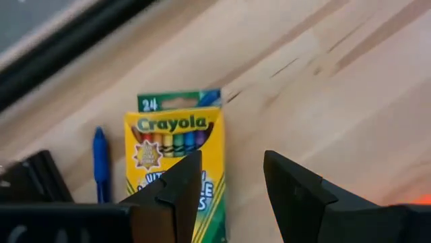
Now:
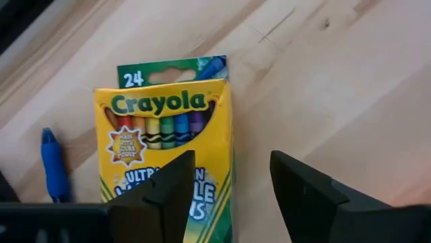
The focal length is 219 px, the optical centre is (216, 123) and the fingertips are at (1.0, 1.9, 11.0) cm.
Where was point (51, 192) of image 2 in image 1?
[96, 178]
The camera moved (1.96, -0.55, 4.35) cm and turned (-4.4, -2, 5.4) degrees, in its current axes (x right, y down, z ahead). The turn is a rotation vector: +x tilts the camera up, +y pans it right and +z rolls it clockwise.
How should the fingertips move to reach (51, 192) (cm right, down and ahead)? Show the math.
In image 1: (96, 178)
Lens distortion: small
Corrected for the turn = (96, 178) rotated by (4.4, 2, -5.4) degrees = (112, 170)
Parallax in x = 112 − 51 = 61 px
Pixels from centre = 112 − 216 = -104 px
Depth = (focal length × move right − pixels from centre × move ahead) / parallax = (219 × 1.96 − (-104) × 4.35) / 61 = (429.24 − (-452.4)) / 61 = 881.64 / 61 = 14.5 cm
Right of the camera ≈ -11.1 cm
Down from the camera ≈ 4.6 cm
From the fingertips = (right, down, depth) − fingertips = (-11.1, 4.6, 14.5) − (1.0, 1.9, 11.0) = (-12.1, 2.7, 3.5) cm
Is that point where the fingertips would close? no
